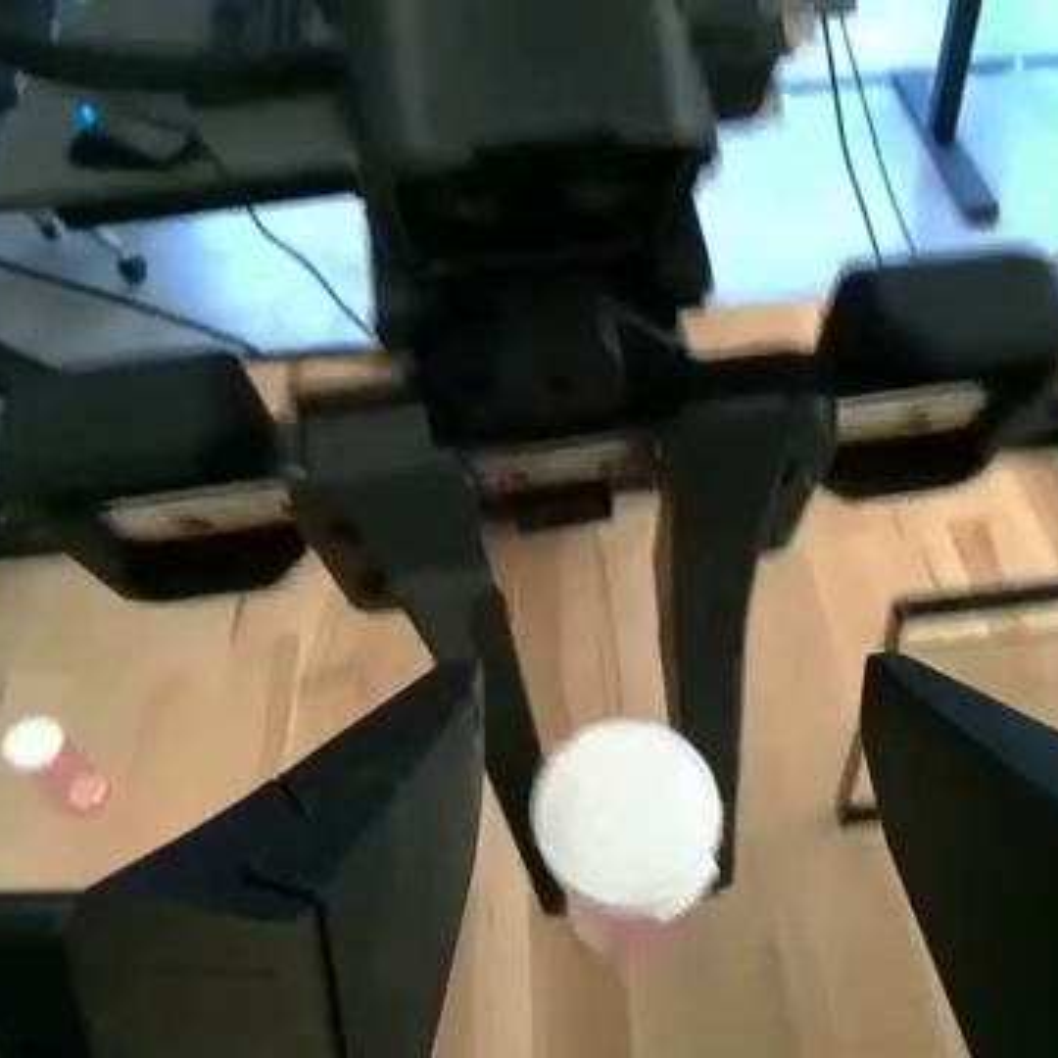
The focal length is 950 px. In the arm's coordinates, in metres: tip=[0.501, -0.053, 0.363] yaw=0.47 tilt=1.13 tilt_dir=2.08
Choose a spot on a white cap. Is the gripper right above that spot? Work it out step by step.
White cap: pixel (627, 806)
Going straight down, the gripper lands at: (689, 800)
Offset right in the picture ~ -0.009 m
Offset up in the picture ~ 0.000 m
Picture right, in the arm's axes = (cos(yaw), sin(yaw)) = (cos(0.47), sin(0.47)) = (0.892, 0.453)
Picture up, in the arm's axes = (-sin(yaw), cos(yaw)) = (-0.453, 0.892)
Move = offset right * picture right + offset up * picture up = -0.009 * (0.892, 0.453) + 0.000 * (-0.453, 0.892) = (-0.008, -0.004) m
New position = tip + move = (0.501, -0.053) + (-0.008, -0.004) = (0.493, -0.057) m
Distance to move = sqrt((-0.008)**2 + (-0.004)**2) = 0.009 m
Lined up (within 0.02 m)? 0.009 < 0.02, so yes
